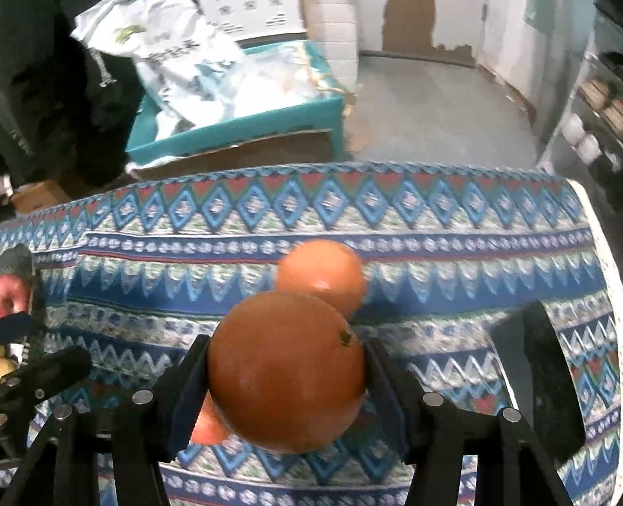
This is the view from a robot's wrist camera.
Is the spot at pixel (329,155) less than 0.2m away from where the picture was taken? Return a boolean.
False
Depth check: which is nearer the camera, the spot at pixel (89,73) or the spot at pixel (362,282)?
The spot at pixel (362,282) is nearer.
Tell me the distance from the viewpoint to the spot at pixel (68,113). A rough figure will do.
The spot at pixel (68,113) sits about 0.40m away.
